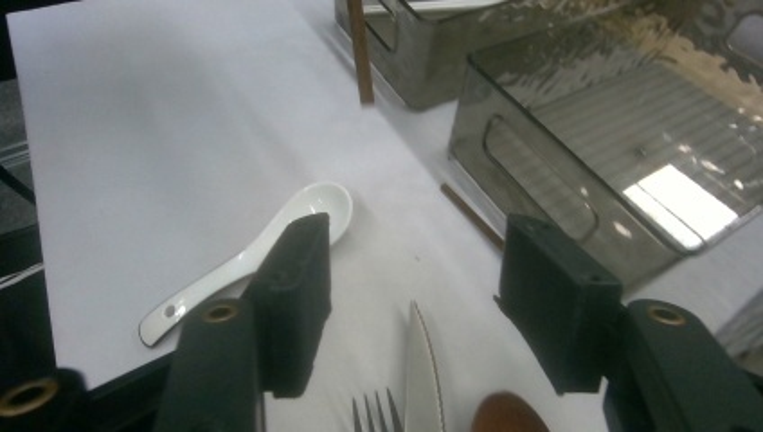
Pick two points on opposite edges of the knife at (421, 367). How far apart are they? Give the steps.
Physical size: about 1.4 cm
Endpoints: (407, 367), (436, 367)
Size in pixels = 436 - 407 = 29 px
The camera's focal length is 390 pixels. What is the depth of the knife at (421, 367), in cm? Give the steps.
Distance from the camera = focal length * physical size / size in pixels = 390 * 1.4 / 29 = 18.8 cm
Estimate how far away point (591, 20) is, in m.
0.266
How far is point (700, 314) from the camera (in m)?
0.225
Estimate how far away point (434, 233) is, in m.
0.249
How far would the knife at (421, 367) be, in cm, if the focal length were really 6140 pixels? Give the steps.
Distance from the camera = focal length * physical size / size in pixels = 6140 * 1.4 / 29 = 296.4 cm
